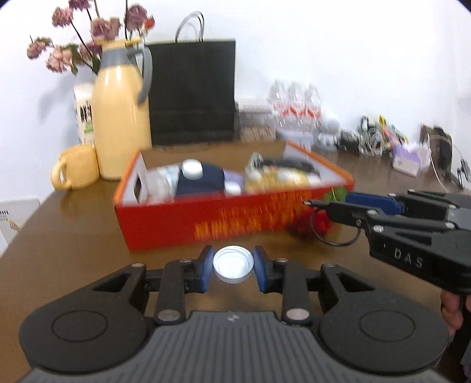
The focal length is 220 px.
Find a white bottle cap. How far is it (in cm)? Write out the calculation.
Location: (232, 267)
Endpoints: (233, 245), (233, 284)
Size in pixels = 284 - 245 = 39 px
True size ≈ 2.4 cm
Distance from the camera = focal length * true size / size in pixels = 220 * 2.4 / 39 = 13.5 cm
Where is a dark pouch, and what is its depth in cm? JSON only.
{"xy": [200, 181], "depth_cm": 31.2}
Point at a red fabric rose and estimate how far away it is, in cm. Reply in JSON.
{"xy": [306, 225], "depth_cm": 26.5}
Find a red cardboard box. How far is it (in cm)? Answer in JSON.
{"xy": [223, 218], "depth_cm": 25.6}
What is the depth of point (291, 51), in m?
0.609
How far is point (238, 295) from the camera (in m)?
0.204
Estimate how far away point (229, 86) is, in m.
0.534
